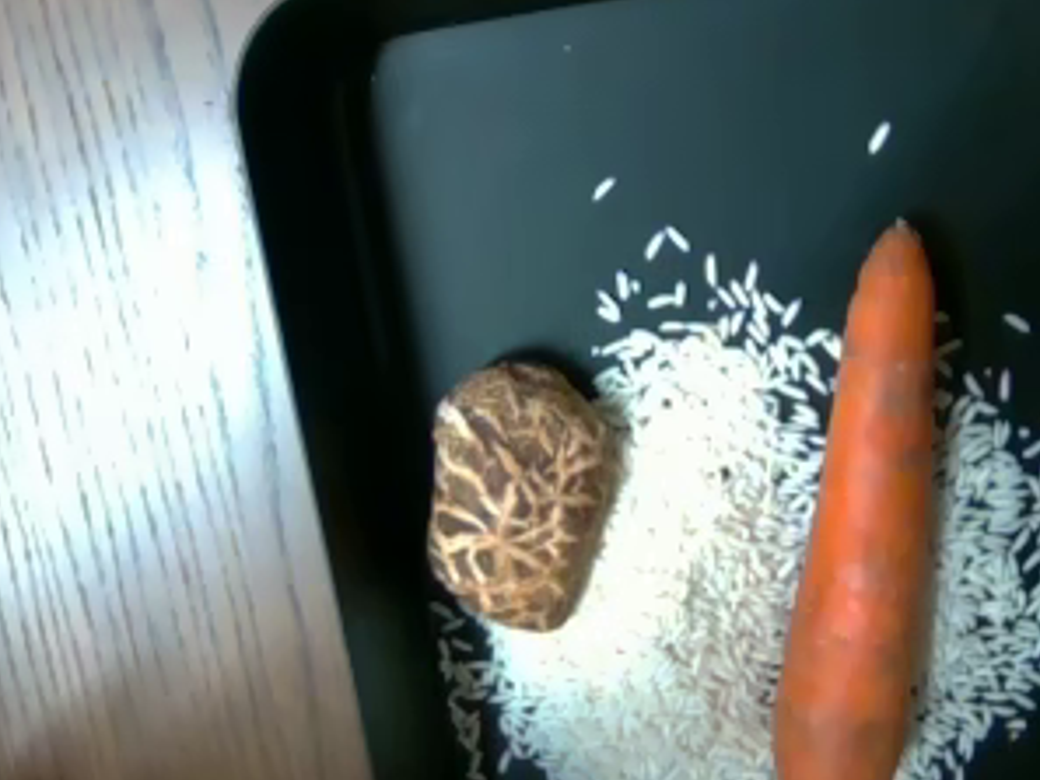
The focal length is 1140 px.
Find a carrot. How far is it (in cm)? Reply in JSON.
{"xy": [856, 638], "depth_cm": 24.8}
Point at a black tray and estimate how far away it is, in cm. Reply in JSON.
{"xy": [982, 1], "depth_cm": 23.7}
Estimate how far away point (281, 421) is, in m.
0.29
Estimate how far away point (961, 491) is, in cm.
26.2
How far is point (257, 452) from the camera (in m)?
0.29
